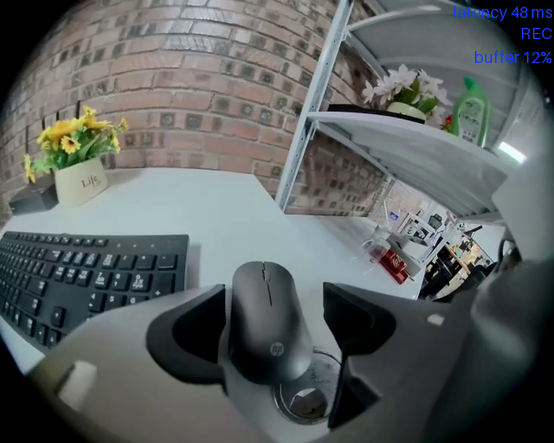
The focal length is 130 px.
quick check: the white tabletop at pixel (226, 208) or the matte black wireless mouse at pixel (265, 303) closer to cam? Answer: the matte black wireless mouse
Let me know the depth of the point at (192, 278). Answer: 11.1 centimetres
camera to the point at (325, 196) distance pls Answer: 67.9 centimetres
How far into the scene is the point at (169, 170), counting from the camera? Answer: 31.2 centimetres
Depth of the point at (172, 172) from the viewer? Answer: 30.9 centimetres
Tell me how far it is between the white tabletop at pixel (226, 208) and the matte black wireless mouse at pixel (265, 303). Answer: 19.9 centimetres
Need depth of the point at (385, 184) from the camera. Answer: 87.1 centimetres
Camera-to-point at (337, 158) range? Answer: 55.8 centimetres
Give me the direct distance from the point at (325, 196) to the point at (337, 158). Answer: 20.8 centimetres
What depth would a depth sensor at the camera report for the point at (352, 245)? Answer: 53.5 centimetres
